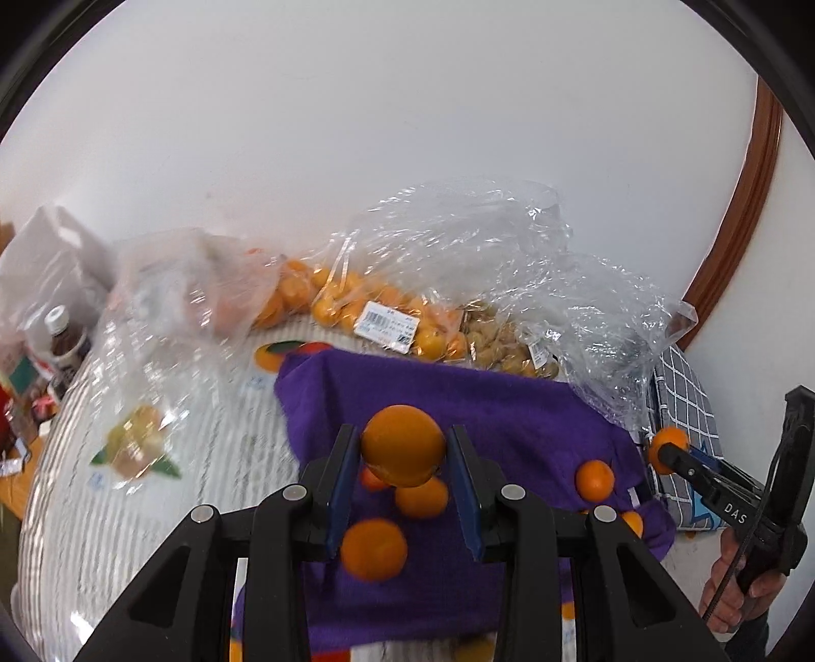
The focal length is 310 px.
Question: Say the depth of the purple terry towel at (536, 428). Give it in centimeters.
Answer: About 29.3 cm.

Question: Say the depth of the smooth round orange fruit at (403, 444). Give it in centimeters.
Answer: About 11.0 cm.

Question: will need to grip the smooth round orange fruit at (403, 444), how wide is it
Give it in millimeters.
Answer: Close to 31 mm.

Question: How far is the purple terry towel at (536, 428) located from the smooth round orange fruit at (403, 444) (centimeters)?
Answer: My estimate is 23.2 cm.

